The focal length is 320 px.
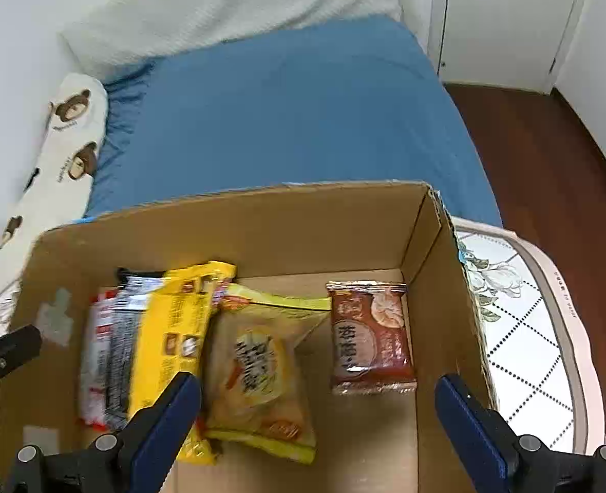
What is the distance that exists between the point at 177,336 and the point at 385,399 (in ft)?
0.553

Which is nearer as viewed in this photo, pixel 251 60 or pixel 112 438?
pixel 112 438

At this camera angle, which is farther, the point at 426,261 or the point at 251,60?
the point at 251,60

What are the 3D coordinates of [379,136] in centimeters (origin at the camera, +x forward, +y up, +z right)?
(78.4, 29.3, 19.7)

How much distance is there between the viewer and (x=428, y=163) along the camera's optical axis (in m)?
0.723

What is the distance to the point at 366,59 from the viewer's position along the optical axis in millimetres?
962

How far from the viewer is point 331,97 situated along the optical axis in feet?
2.896

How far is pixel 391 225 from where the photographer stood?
0.740 feet

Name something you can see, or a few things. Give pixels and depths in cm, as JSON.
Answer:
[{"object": "cardboard box", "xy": [227, 226], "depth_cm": 22.4}]

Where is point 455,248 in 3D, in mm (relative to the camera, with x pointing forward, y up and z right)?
(169, 1, 88)

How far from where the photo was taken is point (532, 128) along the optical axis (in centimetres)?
135.0

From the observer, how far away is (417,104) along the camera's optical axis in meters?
0.834

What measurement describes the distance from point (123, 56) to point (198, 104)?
0.696 m

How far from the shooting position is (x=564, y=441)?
0.173 m

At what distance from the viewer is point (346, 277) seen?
27.5cm

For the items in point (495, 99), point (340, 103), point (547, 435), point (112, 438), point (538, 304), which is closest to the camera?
point (112, 438)

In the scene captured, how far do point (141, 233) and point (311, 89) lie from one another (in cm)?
85.5

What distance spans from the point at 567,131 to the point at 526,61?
0.493m
